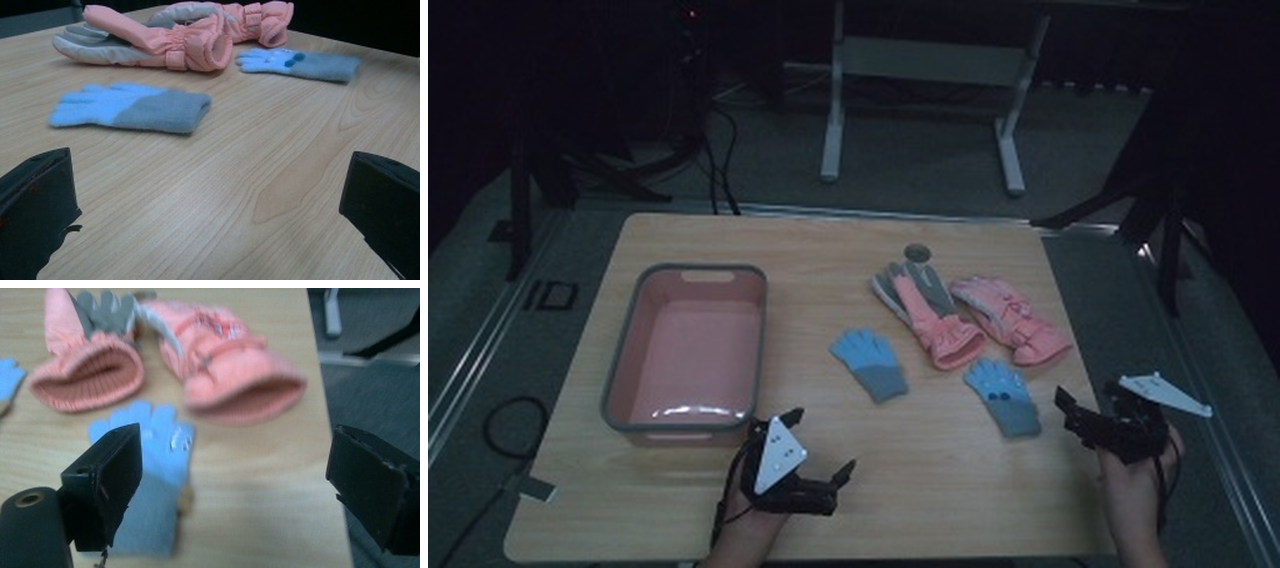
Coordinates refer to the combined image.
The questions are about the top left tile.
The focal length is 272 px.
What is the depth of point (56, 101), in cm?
26.3
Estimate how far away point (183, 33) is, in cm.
30.3
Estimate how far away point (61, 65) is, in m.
0.334
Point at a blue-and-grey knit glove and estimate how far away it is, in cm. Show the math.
Position in the image: (130, 108)
Edges: (59, 103), (206, 111)
Span in the image = sqrt((206 - 59)^2 + (111 - 103)^2) = 147 px
True span: about 13.4 cm
Depth = focal length * true span / span in the image = 272 * 13.4 / 147 = 24.8 cm
